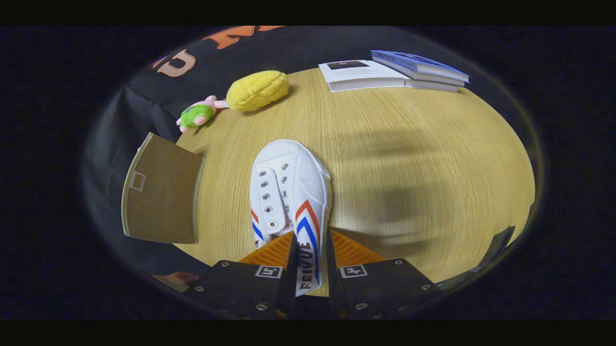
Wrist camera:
Distance of the yellow plush toy at (258, 90) from the lens? Its depth is about 25.8 cm.
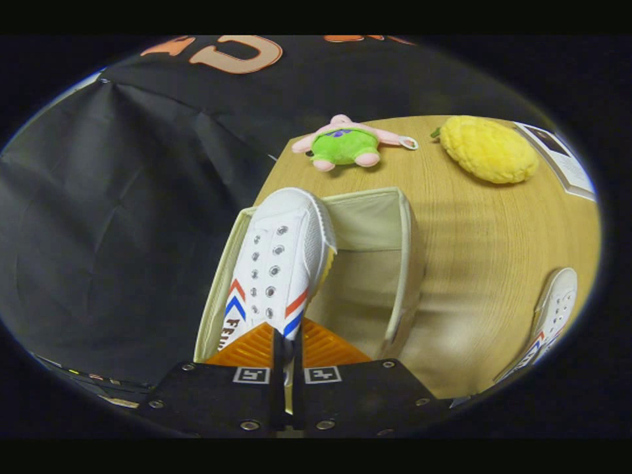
Distance of the white sneaker at (277, 266) from the lens? Its depth is about 13.1 cm.
